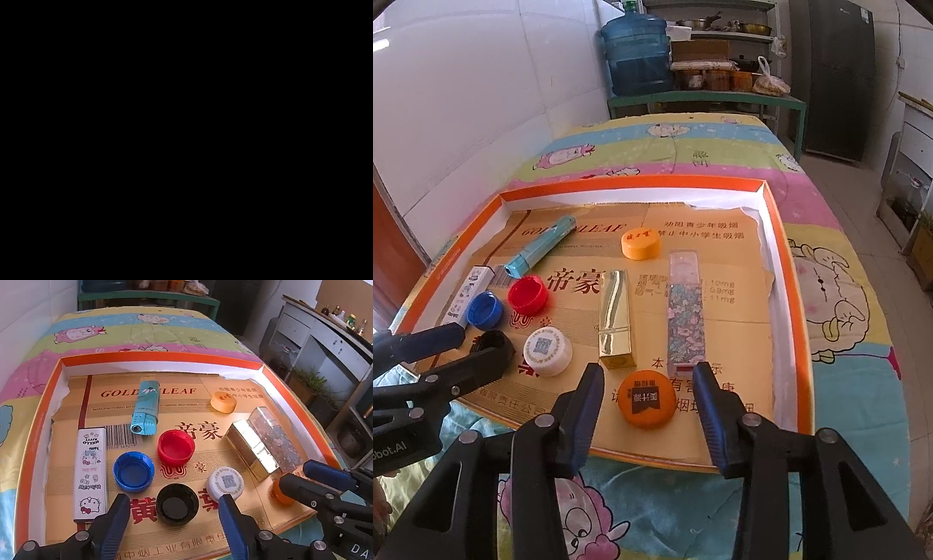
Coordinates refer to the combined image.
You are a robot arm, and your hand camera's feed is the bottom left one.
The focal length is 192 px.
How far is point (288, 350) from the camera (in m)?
1.197
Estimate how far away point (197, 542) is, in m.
0.124
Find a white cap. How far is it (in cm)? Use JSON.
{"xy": [226, 483], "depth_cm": 14.3}
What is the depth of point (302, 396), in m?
1.089
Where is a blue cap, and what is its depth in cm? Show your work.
Location: (133, 472)
Edge pixels: (112, 472), (154, 472)
Size in pixels = 154 - 112 = 42 px
Real size ≈ 3.1 cm
Distance from the camera = focal length * real size / size in pixels = 192 * 3.1 / 42 = 14.2 cm
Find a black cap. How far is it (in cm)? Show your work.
Location: (178, 504)
Edge pixels: (156, 504), (198, 504)
Size in pixels = 198 - 156 = 42 px
Real size ≈ 3.0 cm
Distance from the camera = focal length * real size / size in pixels = 192 * 3.0 / 42 = 13.7 cm
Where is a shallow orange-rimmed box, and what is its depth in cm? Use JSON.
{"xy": [33, 434], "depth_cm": 12.0}
